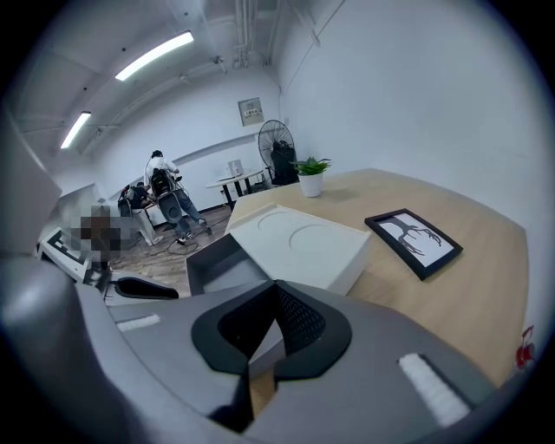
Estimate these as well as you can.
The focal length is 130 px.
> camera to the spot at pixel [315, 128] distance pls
Approximately 58.7 inches.
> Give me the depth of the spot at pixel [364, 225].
Approximately 12.1 inches.
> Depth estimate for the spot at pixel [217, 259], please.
Approximately 11.0 inches.
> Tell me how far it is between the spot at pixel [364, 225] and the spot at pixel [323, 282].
Approximately 10.2 inches.
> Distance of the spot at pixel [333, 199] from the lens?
Approximately 19.0 inches.
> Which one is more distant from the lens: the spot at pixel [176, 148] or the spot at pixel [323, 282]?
The spot at pixel [176, 148].
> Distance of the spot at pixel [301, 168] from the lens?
Approximately 20.6 inches.
